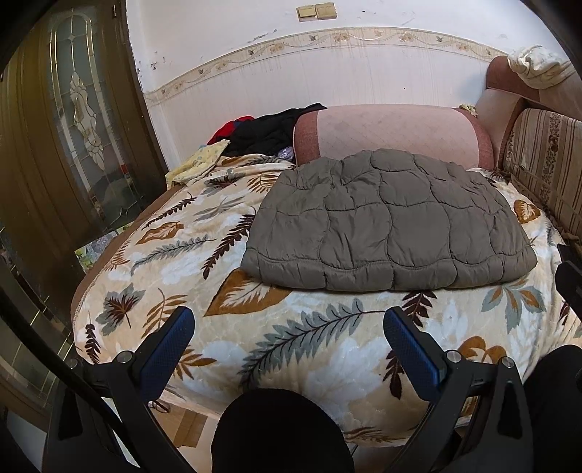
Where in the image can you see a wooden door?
(66,120)

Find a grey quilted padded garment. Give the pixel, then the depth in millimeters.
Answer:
(389, 222), 306 millimeters

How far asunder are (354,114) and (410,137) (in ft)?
0.743

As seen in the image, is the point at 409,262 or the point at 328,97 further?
the point at 328,97

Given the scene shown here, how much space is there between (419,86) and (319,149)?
622mm

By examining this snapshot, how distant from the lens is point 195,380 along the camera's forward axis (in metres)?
0.256

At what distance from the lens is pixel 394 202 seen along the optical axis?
0.322 metres

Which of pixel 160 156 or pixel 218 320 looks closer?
pixel 218 320

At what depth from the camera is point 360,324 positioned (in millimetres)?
281

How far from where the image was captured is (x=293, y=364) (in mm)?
260

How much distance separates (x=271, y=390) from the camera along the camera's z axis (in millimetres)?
225

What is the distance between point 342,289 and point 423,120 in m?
0.738

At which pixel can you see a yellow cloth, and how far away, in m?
[200, 160], 0.918 m

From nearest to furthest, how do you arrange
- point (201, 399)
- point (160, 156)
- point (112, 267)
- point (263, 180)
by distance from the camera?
point (201, 399) → point (112, 267) → point (263, 180) → point (160, 156)

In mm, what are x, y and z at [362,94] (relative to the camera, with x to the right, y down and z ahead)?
(332, -681, 820)

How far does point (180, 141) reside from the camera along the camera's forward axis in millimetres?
1167

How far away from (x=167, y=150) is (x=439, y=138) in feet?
4.711

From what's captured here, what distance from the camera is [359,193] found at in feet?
1.169

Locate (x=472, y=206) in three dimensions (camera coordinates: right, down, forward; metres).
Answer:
(0.322, -0.064, 0.294)

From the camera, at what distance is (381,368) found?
0.226 meters
